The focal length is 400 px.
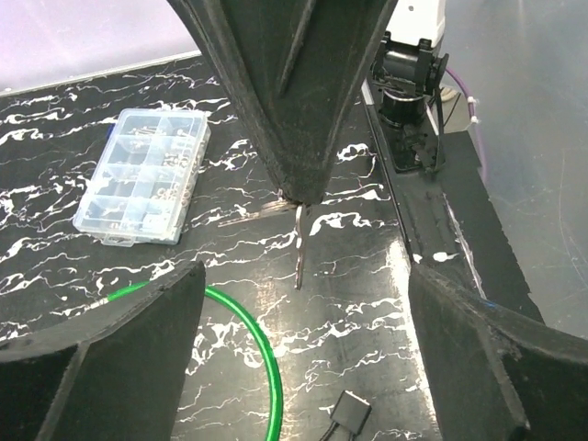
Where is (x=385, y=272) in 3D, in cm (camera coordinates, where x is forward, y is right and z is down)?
(48.0, 11.2, 6.3)

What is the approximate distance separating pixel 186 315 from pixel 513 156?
53.6cm

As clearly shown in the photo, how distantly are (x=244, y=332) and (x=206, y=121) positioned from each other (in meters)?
0.310

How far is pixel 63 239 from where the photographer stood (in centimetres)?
56.6

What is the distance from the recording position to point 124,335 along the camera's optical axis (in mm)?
88

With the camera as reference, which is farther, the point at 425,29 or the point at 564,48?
the point at 564,48

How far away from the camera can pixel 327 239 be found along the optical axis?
1.677ft

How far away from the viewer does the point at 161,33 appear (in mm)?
725

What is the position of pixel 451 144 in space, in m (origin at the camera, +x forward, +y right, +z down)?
(0.553, 0.223, -0.107)

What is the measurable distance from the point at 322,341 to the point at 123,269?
0.278 meters

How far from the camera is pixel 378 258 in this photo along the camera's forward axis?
1.607 ft

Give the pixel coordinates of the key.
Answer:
(298, 243)

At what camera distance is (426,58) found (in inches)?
17.33

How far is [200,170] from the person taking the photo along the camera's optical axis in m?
0.590

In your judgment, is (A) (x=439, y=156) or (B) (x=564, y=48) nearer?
(A) (x=439, y=156)

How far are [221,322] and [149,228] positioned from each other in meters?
0.155

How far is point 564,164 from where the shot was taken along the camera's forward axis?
0.514 meters

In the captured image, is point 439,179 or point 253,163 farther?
point 253,163
